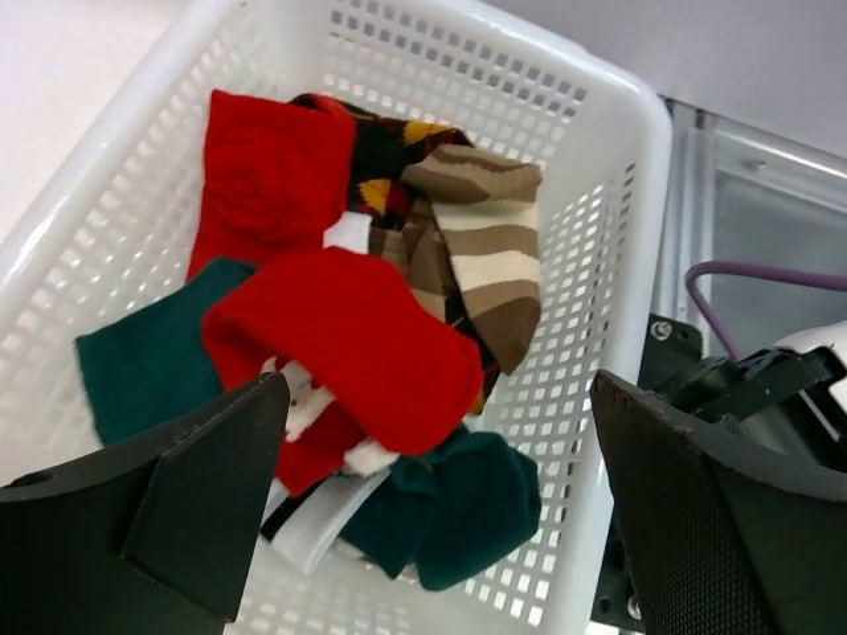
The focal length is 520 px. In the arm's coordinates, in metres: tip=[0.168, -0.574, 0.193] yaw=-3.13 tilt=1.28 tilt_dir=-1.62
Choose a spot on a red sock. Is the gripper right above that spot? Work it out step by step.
Red sock: at (351, 344)
Spot straight below the gripper: (399, 438)
Offset right in the picture ≈ -0.024 m
Offset up in the picture ≈ 0.040 m
Picture right, in the arm's axes = (cos(yaw), sin(yaw)) = (cos(-3.13), sin(-3.13)) = (-1.000, -0.012)
Picture up, in the arm's axes = (-sin(yaw), cos(yaw)) = (0.012, -1.000)
Move = offset right × picture right + offset up × picture up = -0.024 × (-1.000, -0.012) + 0.040 × (0.012, -1.000) = (0.024, -0.040) m
New position = tip + move = (0.168, -0.574) + (0.024, -0.040) = (0.192, -0.614) m
Distance to move = √(0.024² + (-0.040)²) = 0.047 m
Lined up (within 0.02 m)? 0.047 ≥ 0.02, so no
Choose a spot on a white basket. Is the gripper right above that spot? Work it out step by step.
White basket: at (622, 119)
Spot straight below the gripper: (399, 438)
Offset right in the picture ≈ 0.125 m
Offset up in the picture ≈ 0.187 m
Picture right, in the arm's axes = (cos(yaw), sin(yaw)) = (cos(-3.13), sin(-3.13)) = (-1.000, -0.012)
Picture up, in the arm's axes = (-sin(yaw), cos(yaw)) = (0.012, -1.000)
Move = offset right × picture right + offset up × picture up = 0.125 × (-1.000, -0.012) + 0.187 × (0.012, -1.000) = (-0.123, -0.189) m
New position = tip + move = (0.168, -0.574) + (-0.123, -0.189) = (0.045, -0.763) m
Distance to move = √((-0.123)² + (-0.189)²) = 0.225 m
Lined up (within 0.02 m)? 0.225 ≥ 0.02, so no
